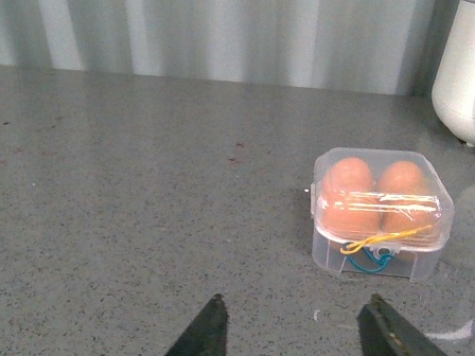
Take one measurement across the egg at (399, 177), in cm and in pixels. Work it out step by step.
Real size ≈ 3.5 cm
Edge pixels: (380, 177), (425, 177)
Size in pixels = 425 - 380 = 45 px
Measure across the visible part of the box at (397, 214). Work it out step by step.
Real size ≈ 9.8 cm
Edge pixels: (311, 207), (452, 219)
Size in pixels = √((452 - 311)² + (219 - 207)²) = 142 px
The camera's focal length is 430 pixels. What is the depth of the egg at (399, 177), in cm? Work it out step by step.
Depth = focal length × real size / size in pixels = 430 × 3.5 / 45 = 33.4 cm
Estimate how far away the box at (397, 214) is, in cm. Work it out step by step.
Depth = focal length × real size / size in pixels = 430 × 9.8 / 142 = 29.7 cm
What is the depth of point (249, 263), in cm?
32.6
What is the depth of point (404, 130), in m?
0.59
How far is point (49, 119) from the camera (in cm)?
56.5
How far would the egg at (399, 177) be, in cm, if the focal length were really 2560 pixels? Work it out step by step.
Depth = focal length × real size / size in pixels = 2560 × 3.5 / 45 = 199.1 cm
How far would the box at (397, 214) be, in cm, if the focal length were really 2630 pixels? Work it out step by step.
Depth = focal length × real size / size in pixels = 2630 × 9.8 / 142 = 181.5 cm
